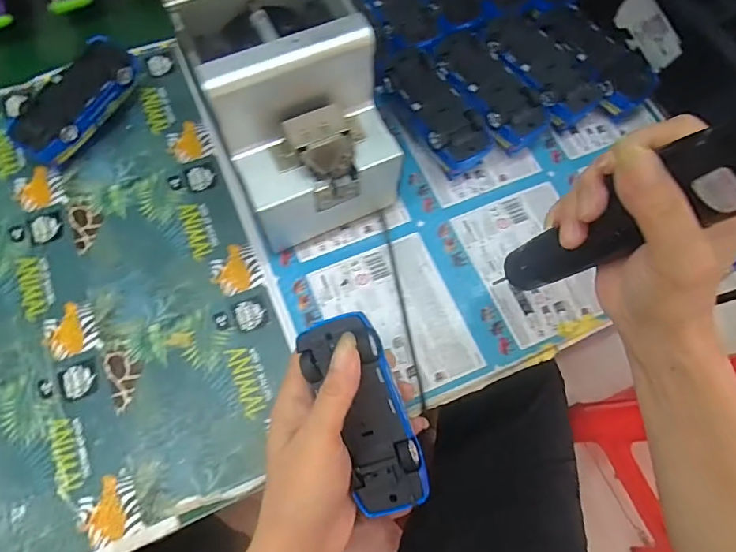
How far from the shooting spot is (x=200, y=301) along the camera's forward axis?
0.401m

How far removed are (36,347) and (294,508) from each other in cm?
26.7

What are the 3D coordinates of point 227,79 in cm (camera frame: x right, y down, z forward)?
(-9.0, -12.6, 30.2)

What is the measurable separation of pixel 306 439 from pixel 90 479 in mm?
197

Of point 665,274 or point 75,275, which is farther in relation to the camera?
point 75,275

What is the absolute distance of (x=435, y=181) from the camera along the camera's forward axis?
451mm

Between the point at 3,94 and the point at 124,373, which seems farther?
the point at 3,94

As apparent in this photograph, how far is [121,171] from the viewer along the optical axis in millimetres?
445

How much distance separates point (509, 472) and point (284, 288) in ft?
1.104

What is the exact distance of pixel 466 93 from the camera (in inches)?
17.47

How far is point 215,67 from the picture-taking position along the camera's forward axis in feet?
0.992

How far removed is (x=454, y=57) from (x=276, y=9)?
0.591 ft

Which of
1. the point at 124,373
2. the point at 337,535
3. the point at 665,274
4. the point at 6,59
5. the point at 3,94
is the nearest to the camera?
the point at 665,274

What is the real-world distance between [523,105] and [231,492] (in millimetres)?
415

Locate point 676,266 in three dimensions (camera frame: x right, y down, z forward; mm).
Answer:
(142, -4, 217)

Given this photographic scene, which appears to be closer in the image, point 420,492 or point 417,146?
point 420,492

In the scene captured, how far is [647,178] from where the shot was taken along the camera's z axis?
0.676 feet

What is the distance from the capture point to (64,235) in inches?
16.47

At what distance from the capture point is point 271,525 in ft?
0.879

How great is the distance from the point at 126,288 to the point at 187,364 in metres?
0.089

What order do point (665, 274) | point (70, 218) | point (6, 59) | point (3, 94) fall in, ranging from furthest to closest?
point (6, 59) > point (3, 94) > point (70, 218) > point (665, 274)

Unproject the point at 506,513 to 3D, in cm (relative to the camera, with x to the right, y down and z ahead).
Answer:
(15.1, 26.0, 51.5)

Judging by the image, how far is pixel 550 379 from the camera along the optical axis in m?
0.589
